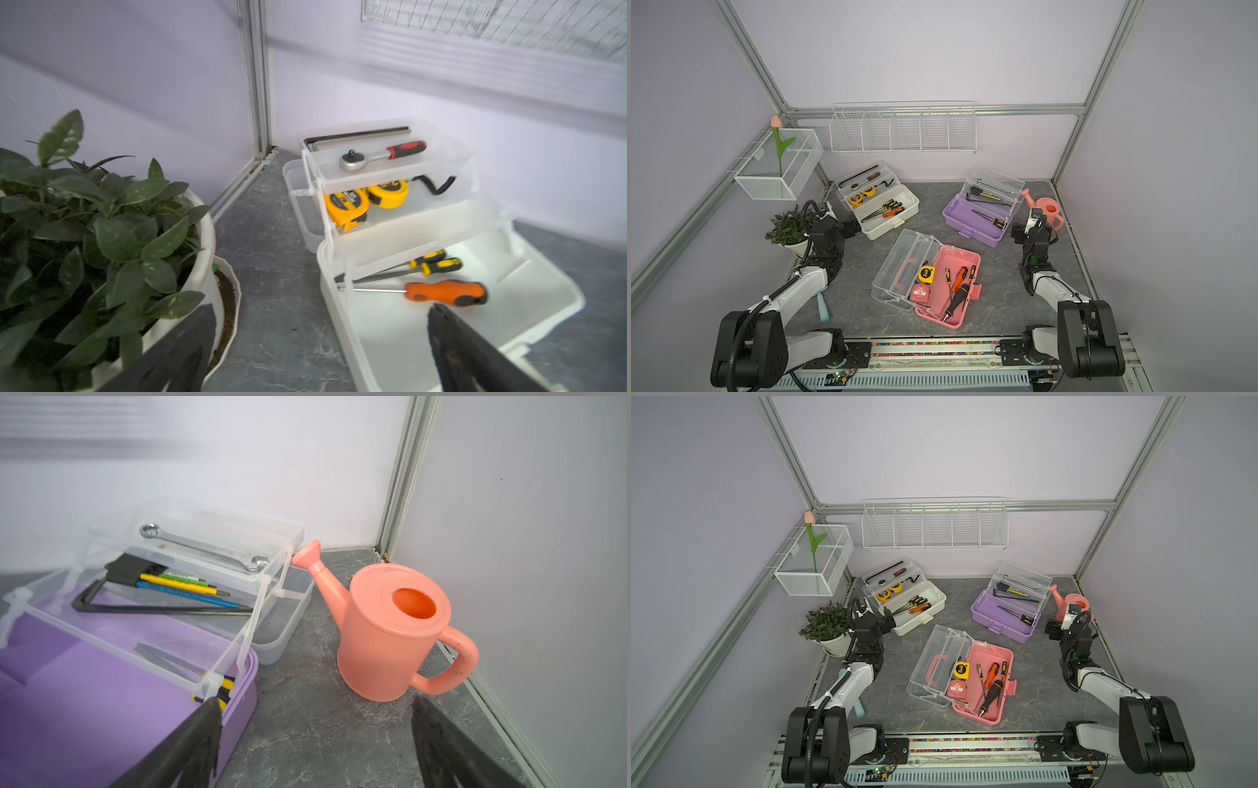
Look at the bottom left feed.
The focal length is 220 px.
farther from camera (the watering can at (x=390, y=632) vs point (x=505, y=741)): point (x=505, y=741)
straight-line distance point (x=303, y=709) to the watering can at (x=390, y=632) (centimeters): 13.5
point (x=303, y=709) vs point (x=334, y=497) farther: point (x=334, y=497)
point (x=449, y=711) range from camera (centimeters): 25.7
point (x=520, y=454) camera depth (centimeters): 27.4
